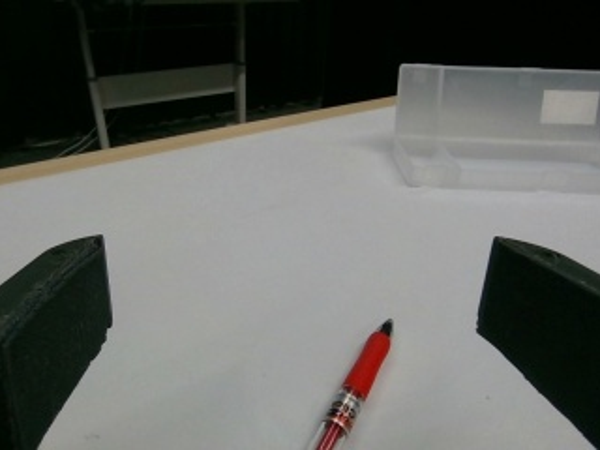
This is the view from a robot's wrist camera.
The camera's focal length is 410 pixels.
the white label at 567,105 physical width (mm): 33
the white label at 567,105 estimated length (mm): 50
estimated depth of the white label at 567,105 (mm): 405
